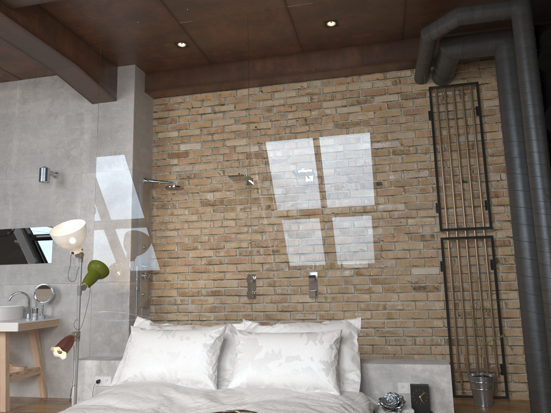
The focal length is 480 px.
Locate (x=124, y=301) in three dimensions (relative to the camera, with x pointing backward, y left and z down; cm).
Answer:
(-397, 125, 79)

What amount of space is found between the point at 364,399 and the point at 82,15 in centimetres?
377

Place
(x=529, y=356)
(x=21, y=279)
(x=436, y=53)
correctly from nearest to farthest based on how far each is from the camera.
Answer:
(x=529, y=356)
(x=436, y=53)
(x=21, y=279)

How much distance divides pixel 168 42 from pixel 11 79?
2.25m

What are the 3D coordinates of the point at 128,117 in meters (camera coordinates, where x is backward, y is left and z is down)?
(-4.22, 1.30, -0.79)

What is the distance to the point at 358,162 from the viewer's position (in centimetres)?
370

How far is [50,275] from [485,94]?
4.68 meters

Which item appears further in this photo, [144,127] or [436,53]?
[436,53]

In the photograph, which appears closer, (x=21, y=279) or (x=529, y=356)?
(x=529, y=356)

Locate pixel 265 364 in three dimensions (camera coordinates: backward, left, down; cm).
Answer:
(-301, 6, 100)

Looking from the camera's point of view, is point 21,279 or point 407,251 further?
point 21,279

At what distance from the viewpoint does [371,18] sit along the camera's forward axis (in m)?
3.85

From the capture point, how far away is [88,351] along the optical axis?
4.66 m

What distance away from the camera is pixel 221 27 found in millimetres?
4146

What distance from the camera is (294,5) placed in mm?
4017

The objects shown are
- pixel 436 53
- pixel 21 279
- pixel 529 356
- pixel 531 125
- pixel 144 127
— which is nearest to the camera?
pixel 531 125

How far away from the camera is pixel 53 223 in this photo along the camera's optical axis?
496 cm

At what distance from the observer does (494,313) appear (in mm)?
4219

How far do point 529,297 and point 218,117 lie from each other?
112 inches

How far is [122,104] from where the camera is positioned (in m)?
4.25

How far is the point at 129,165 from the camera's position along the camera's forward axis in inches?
163

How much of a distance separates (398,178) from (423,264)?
67 cm

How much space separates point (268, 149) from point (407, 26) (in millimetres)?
1461
